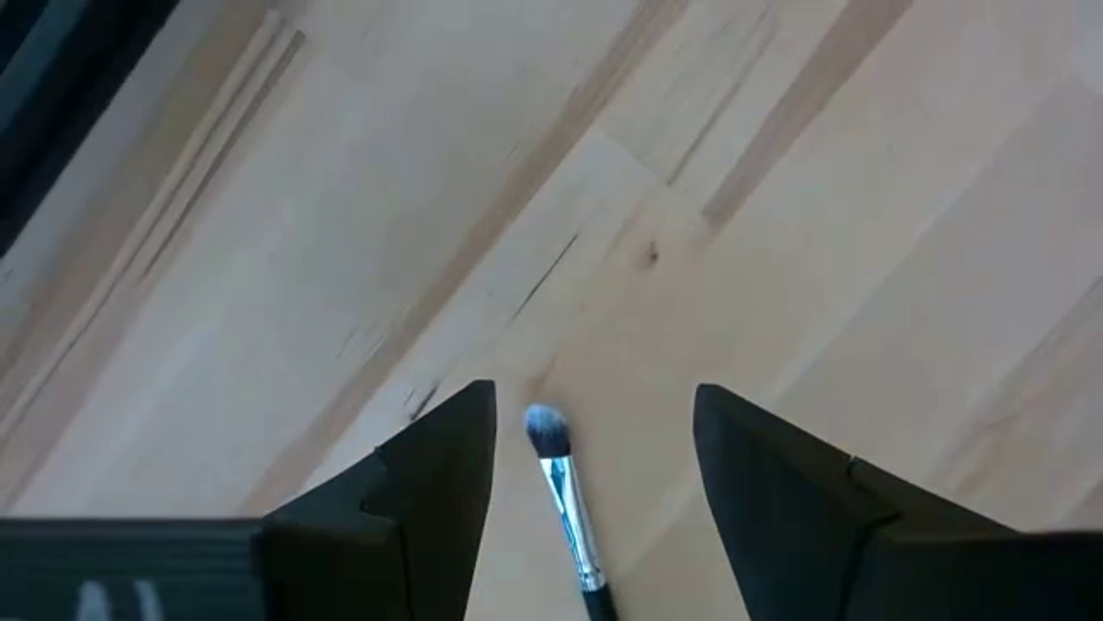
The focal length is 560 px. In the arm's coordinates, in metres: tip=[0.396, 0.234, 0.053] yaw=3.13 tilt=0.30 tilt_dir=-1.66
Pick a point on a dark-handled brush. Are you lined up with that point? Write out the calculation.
Dark-handled brush: at (559, 483)
Where the gripper would land: (591, 383)
Error right in the image ≈ -0.008 m
Error up in the image ≈ -0.027 m
Image right, in the arm's axes = (cos(yaw), sin(yaw)) = (cos(3.13), sin(3.13)) = (-1.000, 0.012)
Image up, in the arm's axes = (-sin(yaw), cos(yaw)) = (-0.012, -1.000)
Move = error right * image right + error up * image up = -0.008 * (-1.000, 0.012) + (-0.027) * (-0.012, -1.000) = (0.008, 0.027) m
Target = tip + move = (0.396, 0.234) + (0.008, 0.027) = (0.404, 0.261) m
Length of the move = sqrt(0.008^2 + 0.027^2) = 0.028 m
Lined up (within 0.02 m)? 0.028 >= 0.02, so no
